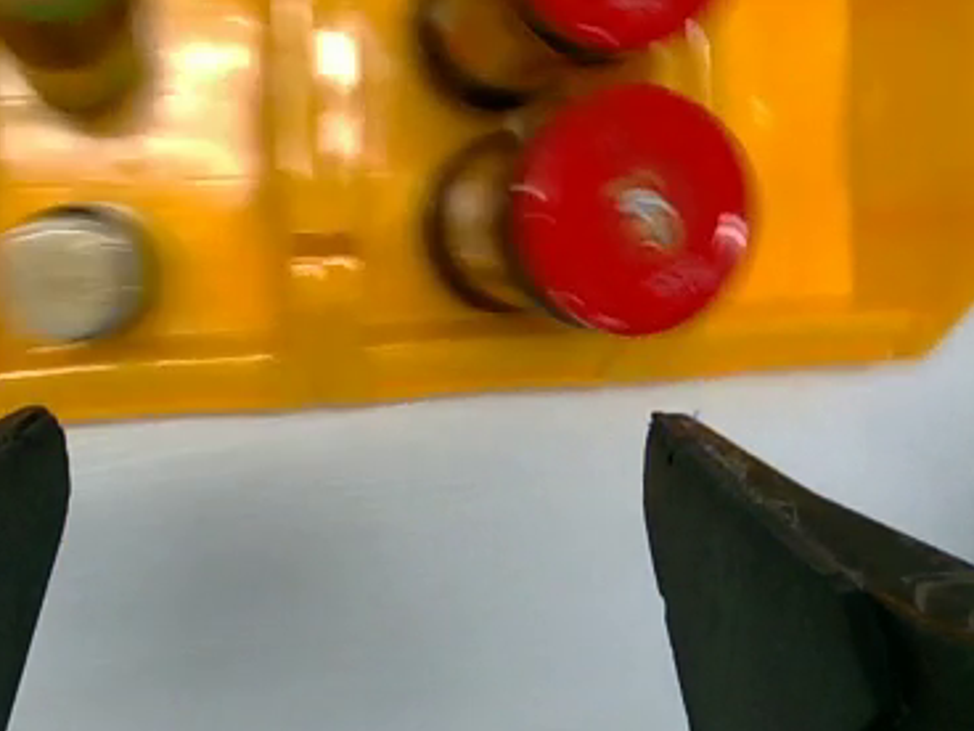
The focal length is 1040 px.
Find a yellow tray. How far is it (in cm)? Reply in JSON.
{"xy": [281, 146], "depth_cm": 31.8}
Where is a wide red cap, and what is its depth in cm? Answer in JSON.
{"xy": [633, 194], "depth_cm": 27.0}
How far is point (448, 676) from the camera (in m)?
0.411
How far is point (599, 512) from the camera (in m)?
0.420
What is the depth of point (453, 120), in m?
0.398
